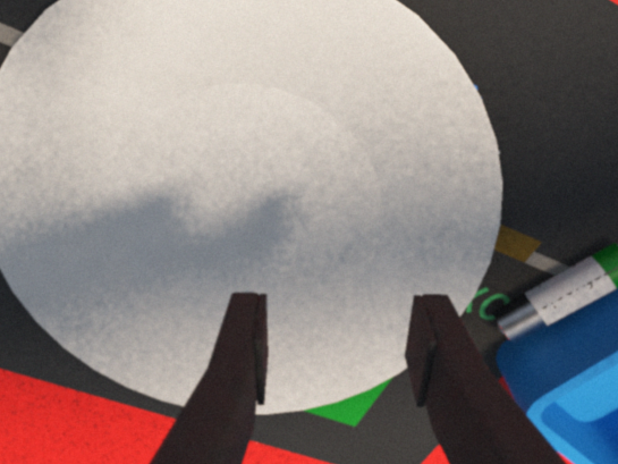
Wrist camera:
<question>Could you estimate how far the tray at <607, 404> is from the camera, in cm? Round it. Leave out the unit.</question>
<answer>30</answer>
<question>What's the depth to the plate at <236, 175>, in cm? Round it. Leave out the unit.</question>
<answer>22</answer>
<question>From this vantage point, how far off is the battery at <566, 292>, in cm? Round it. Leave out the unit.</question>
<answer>24</answer>
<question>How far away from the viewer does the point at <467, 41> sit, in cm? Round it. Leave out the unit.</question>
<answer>20</answer>
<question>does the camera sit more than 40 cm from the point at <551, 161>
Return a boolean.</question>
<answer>False</answer>
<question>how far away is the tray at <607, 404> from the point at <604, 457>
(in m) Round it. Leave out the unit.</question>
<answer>0.03</answer>
